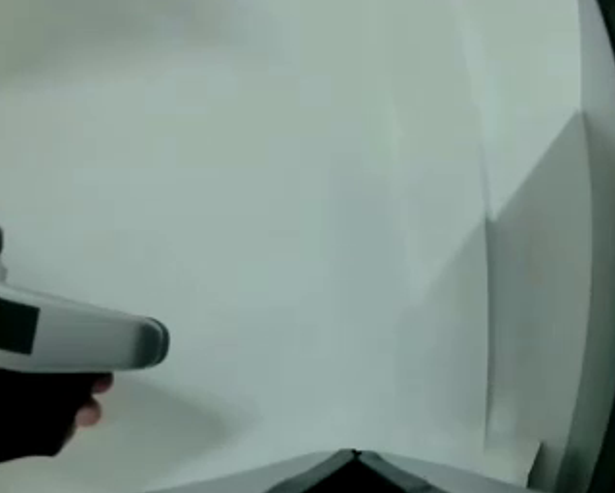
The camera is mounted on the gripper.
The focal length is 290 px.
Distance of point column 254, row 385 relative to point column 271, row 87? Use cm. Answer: Just about 36.5 centimetres.
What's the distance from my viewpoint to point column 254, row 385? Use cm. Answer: It's 31.6 centimetres away.
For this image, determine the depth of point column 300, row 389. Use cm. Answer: It's 35.8 centimetres away.
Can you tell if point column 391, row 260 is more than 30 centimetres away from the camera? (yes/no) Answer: Yes.
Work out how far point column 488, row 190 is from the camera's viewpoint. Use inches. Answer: It's roughly 18.7 inches from the lens.
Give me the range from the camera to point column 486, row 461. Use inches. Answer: Approximately 15.9 inches.
